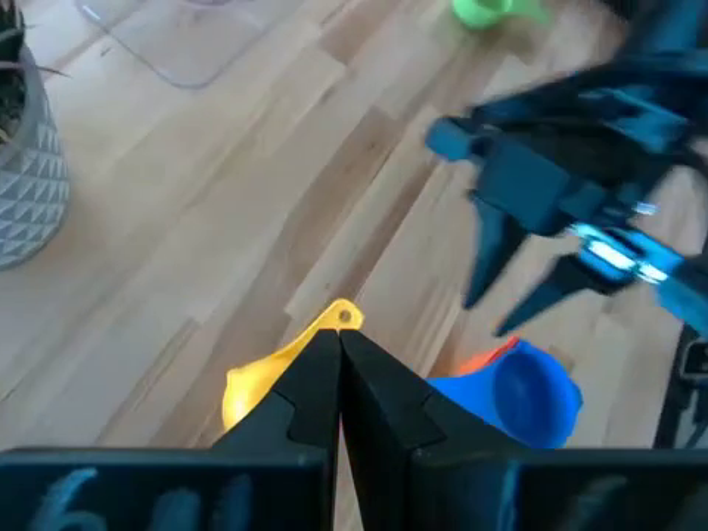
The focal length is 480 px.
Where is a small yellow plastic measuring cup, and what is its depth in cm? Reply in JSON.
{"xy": [251, 381], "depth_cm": 33.1}
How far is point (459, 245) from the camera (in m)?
0.454
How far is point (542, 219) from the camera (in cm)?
20.9
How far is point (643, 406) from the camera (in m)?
0.456
